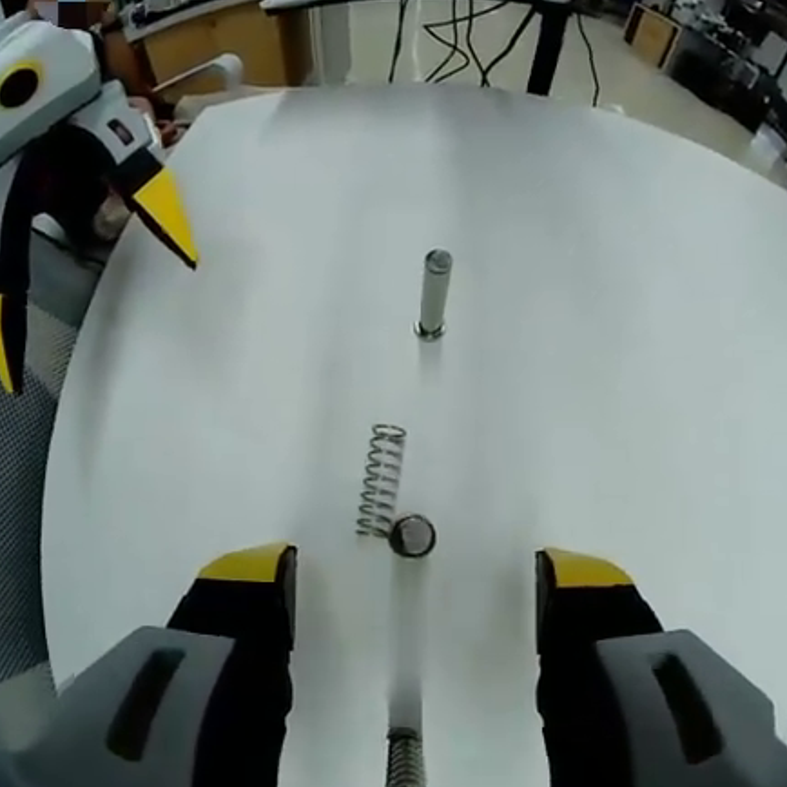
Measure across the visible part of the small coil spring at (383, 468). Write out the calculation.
Actual span ≈ 5.3 cm
Opposite edges: (373, 534), (390, 425)
Apparent span = √((390 − 373)² + (534 − 425)²) = 110 px
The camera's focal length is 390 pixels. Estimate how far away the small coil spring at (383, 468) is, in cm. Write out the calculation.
Depth = focal length × actual span ÷ apparent span = 390 × 5.3 ÷ 110 = 18.8 cm
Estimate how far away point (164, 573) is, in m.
0.154
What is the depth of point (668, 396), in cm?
19.8
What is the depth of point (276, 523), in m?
0.168
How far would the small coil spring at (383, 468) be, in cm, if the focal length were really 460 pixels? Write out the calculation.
Depth = focal length × actual span ÷ apparent span = 460 × 5.3 ÷ 110 = 22.2 cm
